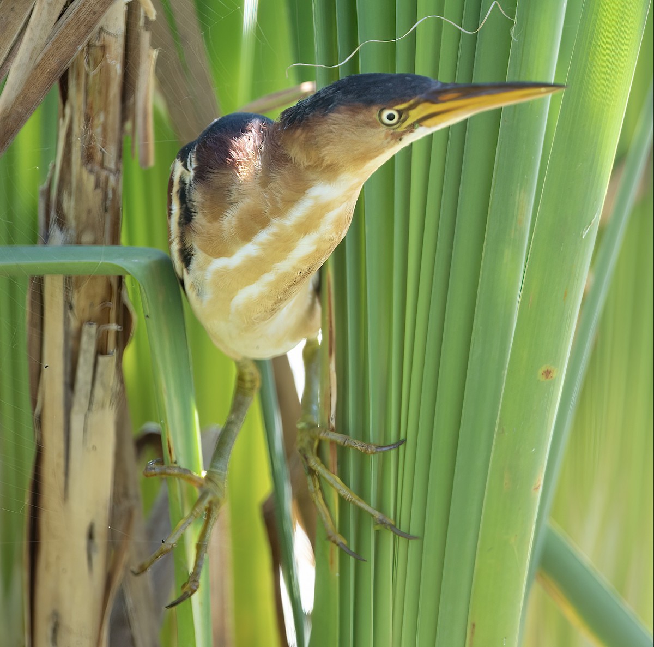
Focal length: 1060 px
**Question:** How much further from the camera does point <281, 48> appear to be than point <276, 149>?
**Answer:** Approximately 5.9 cm.

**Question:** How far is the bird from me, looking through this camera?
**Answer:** Roughly 31.0 cm.

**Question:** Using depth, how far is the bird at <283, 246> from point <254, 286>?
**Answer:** Roughly 2.3 cm.

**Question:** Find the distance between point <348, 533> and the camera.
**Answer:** That's 30.8 cm.

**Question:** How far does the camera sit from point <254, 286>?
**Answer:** The camera is 32.7 cm from point <254, 286>.

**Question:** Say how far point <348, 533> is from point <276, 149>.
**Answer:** Best guess: 11.3 cm.

